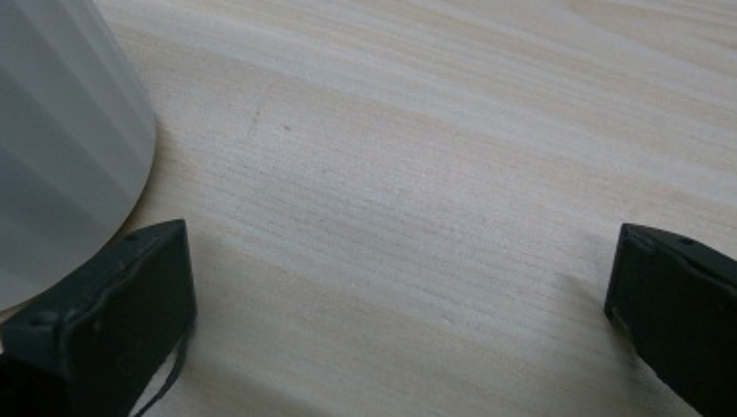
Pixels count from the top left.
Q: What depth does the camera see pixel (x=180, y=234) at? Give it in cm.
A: Around 7.9 cm.
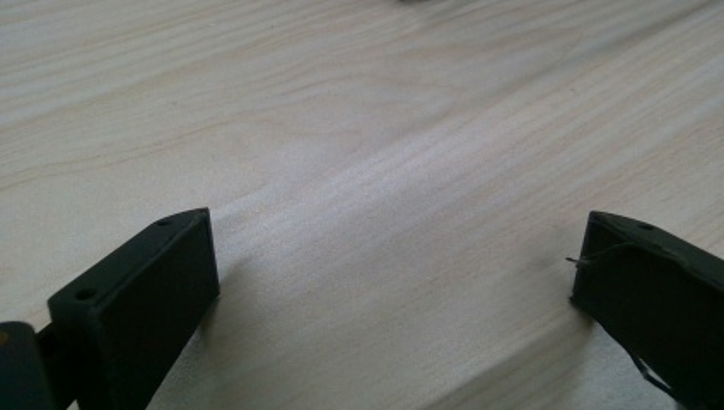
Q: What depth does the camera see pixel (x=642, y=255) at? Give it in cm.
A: Around 6.9 cm.
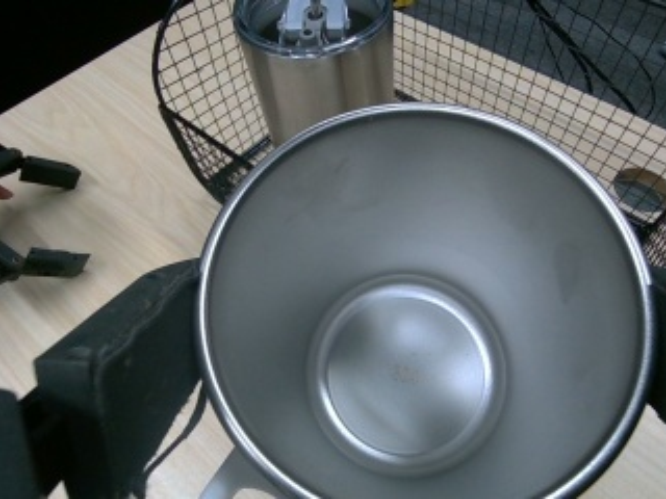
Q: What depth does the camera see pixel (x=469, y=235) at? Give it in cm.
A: Around 10.8 cm.
